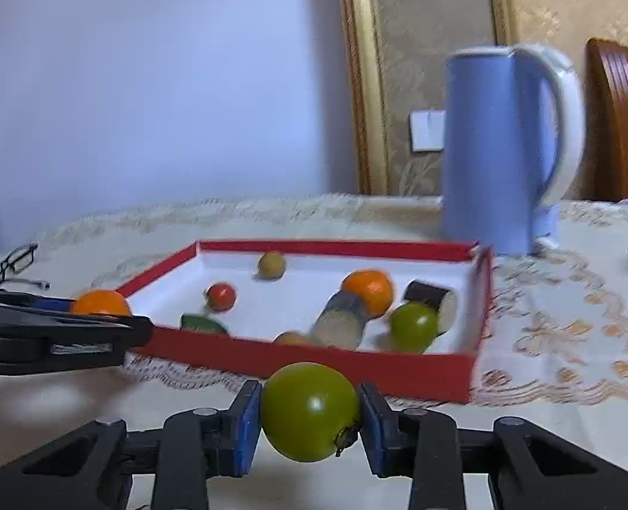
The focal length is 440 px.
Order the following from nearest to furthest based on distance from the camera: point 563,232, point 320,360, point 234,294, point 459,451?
point 459,451 < point 320,360 < point 234,294 < point 563,232

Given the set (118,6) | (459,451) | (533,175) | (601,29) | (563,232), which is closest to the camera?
(459,451)

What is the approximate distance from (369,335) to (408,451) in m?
0.243

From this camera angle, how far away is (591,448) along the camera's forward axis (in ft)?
0.609

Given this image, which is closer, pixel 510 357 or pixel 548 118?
pixel 510 357

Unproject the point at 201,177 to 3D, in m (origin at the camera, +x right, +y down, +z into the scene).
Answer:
(-0.301, -0.212, 1.150)

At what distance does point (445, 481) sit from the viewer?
64mm

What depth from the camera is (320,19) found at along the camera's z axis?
99.5 centimetres

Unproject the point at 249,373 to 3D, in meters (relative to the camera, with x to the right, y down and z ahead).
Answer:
(-0.044, 0.080, 0.289)

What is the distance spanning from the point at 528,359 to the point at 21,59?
4.897 ft

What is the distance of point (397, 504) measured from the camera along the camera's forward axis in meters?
0.177

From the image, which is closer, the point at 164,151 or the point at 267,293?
the point at 267,293

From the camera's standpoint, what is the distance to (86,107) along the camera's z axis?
1.111 m

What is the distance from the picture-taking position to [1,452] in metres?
0.218

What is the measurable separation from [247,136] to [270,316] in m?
0.826

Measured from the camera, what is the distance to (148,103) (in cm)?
110.1

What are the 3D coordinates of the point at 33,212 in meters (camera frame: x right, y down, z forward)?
(-0.907, -0.153, 1.220)

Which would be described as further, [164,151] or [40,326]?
[164,151]

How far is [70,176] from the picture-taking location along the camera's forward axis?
3.860ft

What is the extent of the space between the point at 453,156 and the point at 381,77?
546 millimetres

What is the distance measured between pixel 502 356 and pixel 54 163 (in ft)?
4.355

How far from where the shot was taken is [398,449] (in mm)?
90

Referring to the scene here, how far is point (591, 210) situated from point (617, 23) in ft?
2.425
